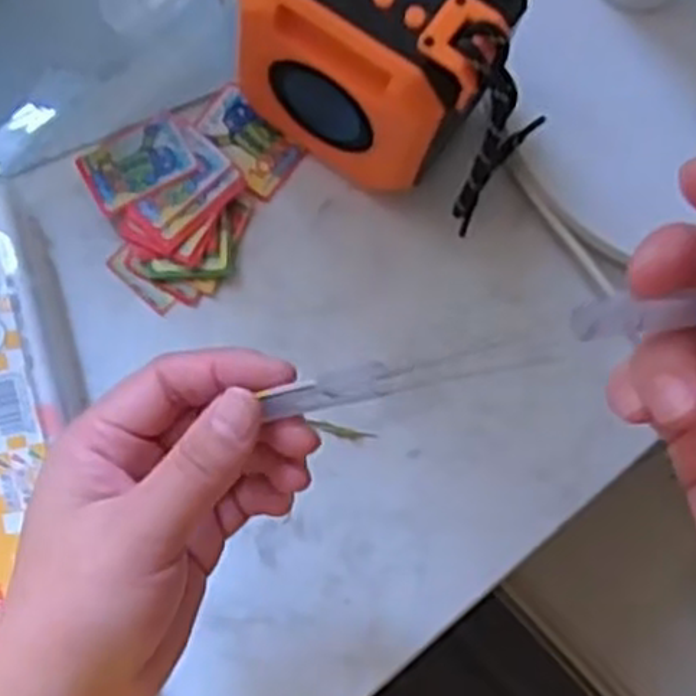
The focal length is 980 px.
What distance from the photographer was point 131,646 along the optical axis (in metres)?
0.27

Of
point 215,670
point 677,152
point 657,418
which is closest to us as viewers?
point 657,418

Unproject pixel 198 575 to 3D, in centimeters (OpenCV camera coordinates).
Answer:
(-5.2, 7.8, 32.9)

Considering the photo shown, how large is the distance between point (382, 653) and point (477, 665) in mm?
820

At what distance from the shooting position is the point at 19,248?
1.372ft

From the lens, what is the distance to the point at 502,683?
3.883 feet

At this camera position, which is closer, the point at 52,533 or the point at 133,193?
the point at 52,533

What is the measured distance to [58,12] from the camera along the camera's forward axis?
476 mm

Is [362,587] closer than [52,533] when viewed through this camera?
No

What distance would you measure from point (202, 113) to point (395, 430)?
172 millimetres

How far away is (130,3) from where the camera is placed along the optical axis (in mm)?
482

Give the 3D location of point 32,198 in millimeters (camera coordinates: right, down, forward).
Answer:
(-146, -69, 444)

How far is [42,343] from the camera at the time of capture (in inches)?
16.09

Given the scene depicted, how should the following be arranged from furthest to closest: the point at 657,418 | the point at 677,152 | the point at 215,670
the point at 677,152
the point at 215,670
the point at 657,418

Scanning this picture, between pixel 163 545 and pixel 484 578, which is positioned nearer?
pixel 163 545

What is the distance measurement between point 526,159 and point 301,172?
0.327 ft

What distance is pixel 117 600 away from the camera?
0.27 metres

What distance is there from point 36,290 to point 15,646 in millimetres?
191

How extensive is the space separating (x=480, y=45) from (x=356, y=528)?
19.9 centimetres

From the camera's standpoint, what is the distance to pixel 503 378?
44.3 cm

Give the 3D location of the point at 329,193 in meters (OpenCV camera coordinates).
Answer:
(-0.010, -0.070, 0.464)

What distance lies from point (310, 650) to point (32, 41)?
31.6 cm

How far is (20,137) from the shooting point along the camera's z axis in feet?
1.52
